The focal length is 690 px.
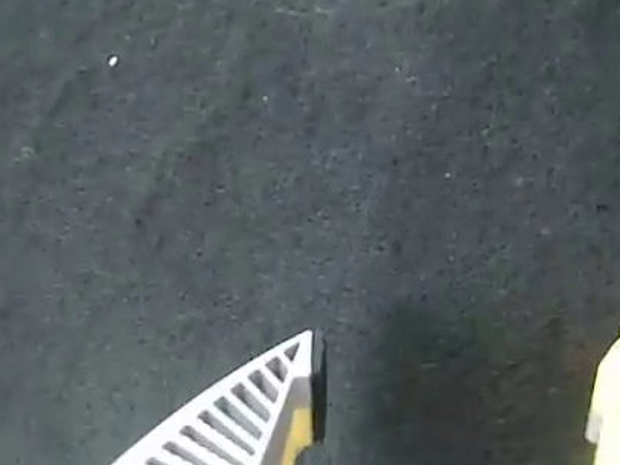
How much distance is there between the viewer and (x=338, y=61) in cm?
14.2

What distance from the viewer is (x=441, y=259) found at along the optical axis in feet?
0.435

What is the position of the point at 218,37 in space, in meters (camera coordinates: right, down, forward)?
(-0.020, -0.042, 0.152)

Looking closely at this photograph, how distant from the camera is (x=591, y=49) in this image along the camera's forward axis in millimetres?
126

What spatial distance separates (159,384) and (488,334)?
0.072 metres

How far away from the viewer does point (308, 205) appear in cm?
14.3

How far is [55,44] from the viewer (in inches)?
6.55

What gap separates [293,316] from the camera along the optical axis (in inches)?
5.61

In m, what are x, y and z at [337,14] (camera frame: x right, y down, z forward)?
(0.006, -0.045, 0.143)

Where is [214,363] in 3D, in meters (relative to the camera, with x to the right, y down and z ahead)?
(-0.020, 0.028, 0.148)

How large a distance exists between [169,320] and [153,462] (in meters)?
0.058

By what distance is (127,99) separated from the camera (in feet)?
0.522

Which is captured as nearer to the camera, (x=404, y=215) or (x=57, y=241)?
(x=404, y=215)

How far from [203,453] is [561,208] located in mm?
77

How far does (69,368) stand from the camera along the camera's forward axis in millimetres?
160

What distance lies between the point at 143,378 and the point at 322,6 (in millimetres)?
88

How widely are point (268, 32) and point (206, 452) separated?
0.293 feet

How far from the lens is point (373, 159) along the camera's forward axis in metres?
0.138

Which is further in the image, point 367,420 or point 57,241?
point 57,241

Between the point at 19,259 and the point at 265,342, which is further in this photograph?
the point at 19,259

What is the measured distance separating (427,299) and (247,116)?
0.054 meters
